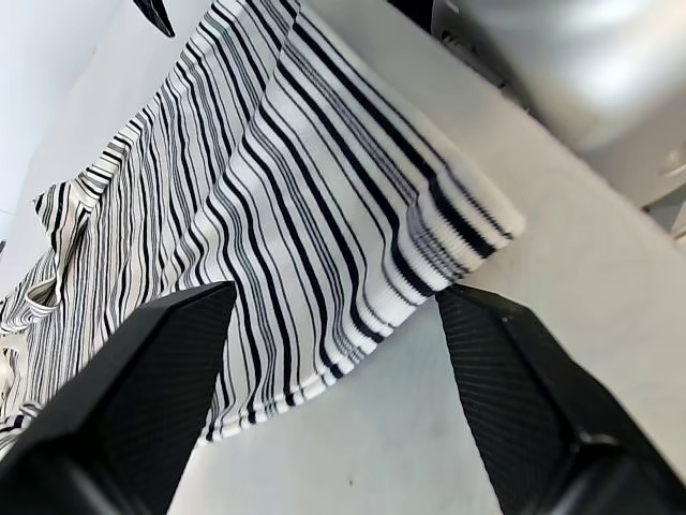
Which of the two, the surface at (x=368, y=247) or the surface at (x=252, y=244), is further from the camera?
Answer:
The surface at (x=252, y=244).
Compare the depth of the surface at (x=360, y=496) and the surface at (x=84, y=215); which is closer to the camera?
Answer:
The surface at (x=360, y=496) is closest.
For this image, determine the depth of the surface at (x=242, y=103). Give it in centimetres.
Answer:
20.2 cm.
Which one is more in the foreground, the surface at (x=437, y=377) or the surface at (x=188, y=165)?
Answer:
The surface at (x=437, y=377) is nearer the lens.
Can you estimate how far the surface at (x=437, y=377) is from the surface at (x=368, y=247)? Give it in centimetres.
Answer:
The distance is about 4.9 cm.
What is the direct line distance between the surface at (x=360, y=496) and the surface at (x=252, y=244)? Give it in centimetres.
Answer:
Roughly 11.3 cm.
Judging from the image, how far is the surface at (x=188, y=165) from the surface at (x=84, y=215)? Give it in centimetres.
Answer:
18.4 cm
